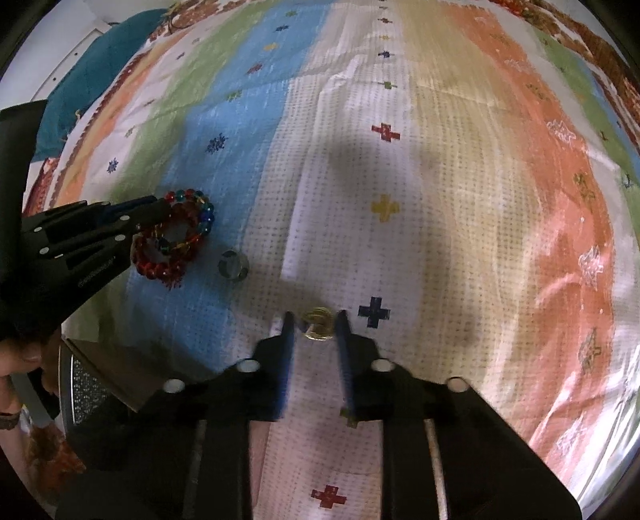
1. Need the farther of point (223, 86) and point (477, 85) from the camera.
point (223, 86)
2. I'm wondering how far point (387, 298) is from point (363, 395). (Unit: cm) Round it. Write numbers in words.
six centimetres
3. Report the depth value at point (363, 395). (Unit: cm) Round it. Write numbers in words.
seven centimetres
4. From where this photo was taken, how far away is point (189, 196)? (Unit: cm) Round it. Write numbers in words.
seventeen centimetres
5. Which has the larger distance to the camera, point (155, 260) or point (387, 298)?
point (155, 260)
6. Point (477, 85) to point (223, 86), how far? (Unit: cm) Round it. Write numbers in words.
twenty-six centimetres
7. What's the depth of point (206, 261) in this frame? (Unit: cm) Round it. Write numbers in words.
fifteen centimetres
